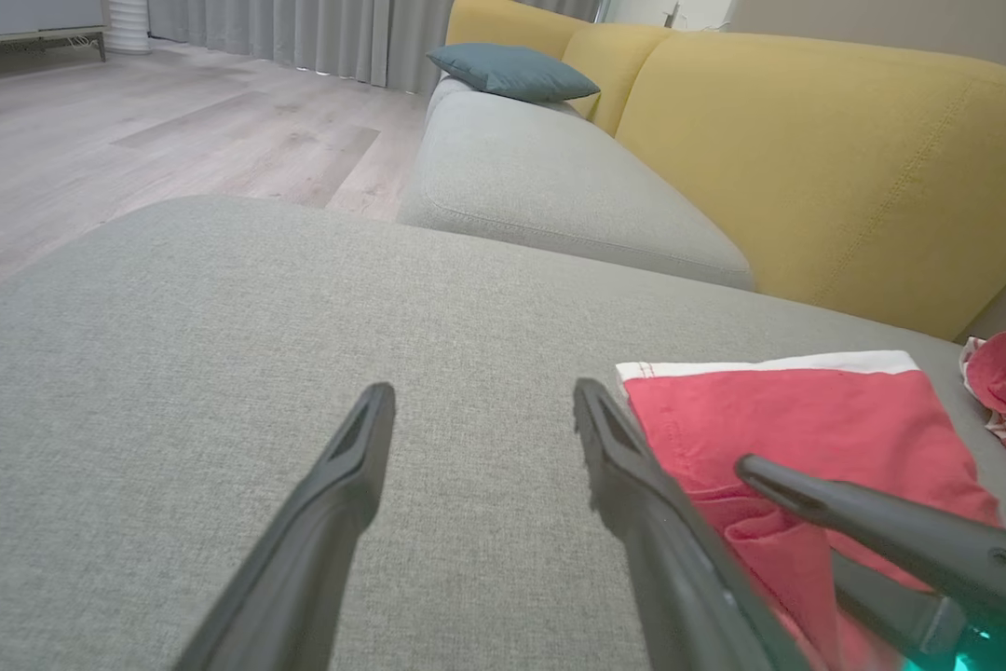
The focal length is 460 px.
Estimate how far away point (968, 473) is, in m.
0.19
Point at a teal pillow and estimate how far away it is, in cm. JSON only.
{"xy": [516, 73], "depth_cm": 150.5}
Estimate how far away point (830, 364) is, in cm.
24.2
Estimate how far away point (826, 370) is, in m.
0.24
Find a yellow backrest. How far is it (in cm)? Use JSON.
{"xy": [873, 159], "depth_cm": 58.5}
